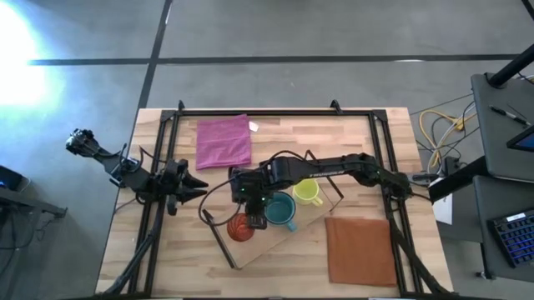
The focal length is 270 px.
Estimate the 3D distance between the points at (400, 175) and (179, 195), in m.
0.708
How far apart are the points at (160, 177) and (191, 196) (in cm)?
10.2
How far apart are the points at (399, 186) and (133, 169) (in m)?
0.801
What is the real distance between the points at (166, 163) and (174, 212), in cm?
14.6
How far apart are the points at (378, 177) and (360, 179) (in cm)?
5.4
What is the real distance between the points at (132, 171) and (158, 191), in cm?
10.3
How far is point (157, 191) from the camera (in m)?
0.749
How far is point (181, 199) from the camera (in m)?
0.749
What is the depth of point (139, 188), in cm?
68.7
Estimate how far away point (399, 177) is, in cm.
88.4
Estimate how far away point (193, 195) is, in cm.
77.3
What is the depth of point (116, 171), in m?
0.741
